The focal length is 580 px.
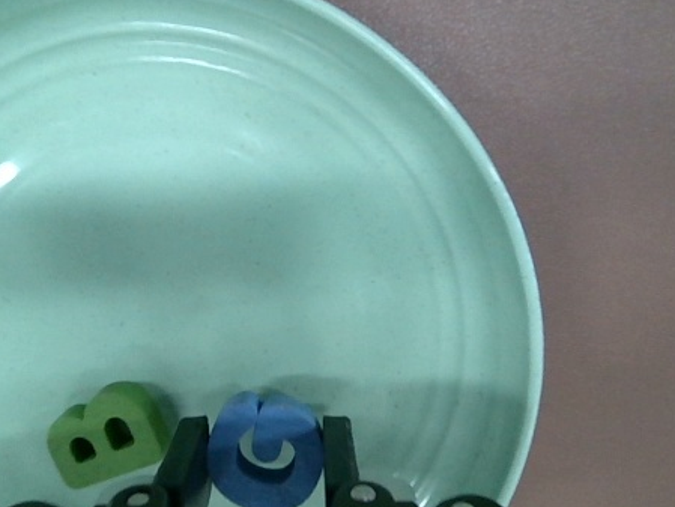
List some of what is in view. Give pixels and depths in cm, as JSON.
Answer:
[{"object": "plate floor", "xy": [151, 206], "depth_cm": 15.5}, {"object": "blue round letter", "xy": [263, 450], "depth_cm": 14.9}]

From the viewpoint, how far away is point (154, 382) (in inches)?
6.48

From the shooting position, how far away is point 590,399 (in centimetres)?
17.5

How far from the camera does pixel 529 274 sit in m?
0.14

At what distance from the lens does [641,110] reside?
159 millimetres

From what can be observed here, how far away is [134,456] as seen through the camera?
161 millimetres

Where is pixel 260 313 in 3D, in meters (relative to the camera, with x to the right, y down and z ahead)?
(-0.021, 0.017, 0.162)

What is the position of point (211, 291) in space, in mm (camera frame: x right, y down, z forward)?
(-35, 10, 160)

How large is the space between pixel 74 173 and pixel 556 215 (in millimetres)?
132

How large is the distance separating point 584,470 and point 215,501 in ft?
0.36

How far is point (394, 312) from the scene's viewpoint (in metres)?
0.16

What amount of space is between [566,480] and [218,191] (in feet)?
0.44

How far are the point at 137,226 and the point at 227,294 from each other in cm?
3.1

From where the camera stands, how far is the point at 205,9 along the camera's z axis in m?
0.14

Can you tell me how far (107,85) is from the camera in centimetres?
14.6

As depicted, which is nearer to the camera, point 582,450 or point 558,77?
point 558,77

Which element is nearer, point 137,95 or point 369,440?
point 137,95
